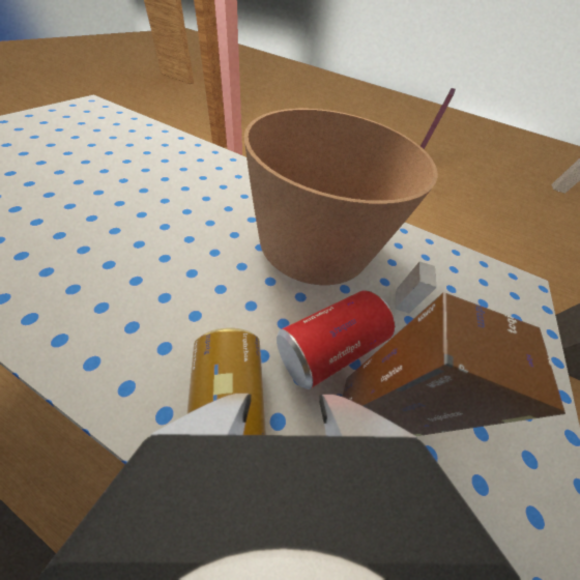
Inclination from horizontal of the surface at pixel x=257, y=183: 82 deg
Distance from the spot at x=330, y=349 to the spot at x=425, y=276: 0.17 meters
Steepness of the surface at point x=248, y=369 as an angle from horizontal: 38 deg
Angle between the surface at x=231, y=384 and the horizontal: 11 deg
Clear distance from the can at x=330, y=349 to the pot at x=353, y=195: 0.04 meters
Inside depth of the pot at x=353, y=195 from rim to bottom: 0.15 meters
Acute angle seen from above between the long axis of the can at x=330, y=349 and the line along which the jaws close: 31 deg
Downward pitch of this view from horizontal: 53 deg
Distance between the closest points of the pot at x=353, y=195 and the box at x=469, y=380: 0.11 meters
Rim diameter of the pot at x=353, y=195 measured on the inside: 0.22 meters
